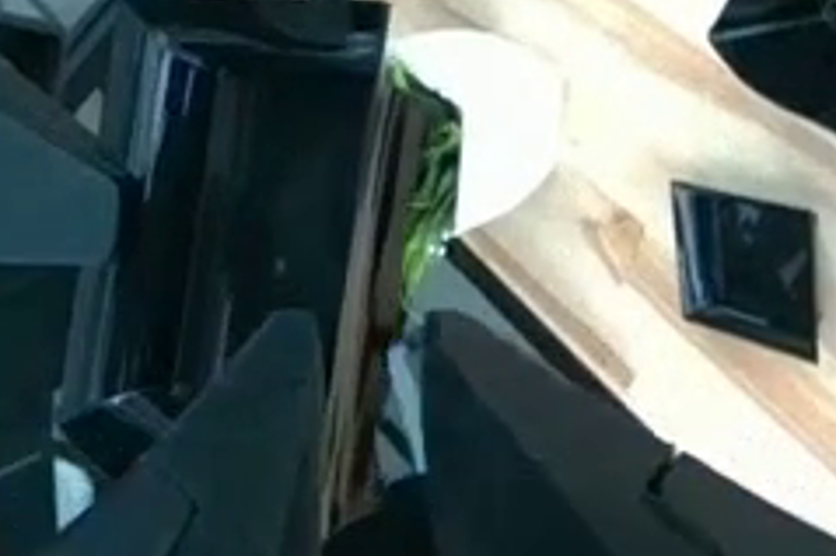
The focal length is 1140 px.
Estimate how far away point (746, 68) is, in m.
0.381
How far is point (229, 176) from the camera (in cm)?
15.2
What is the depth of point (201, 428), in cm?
7.9
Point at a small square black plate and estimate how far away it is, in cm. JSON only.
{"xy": [746, 239], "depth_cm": 43.0}
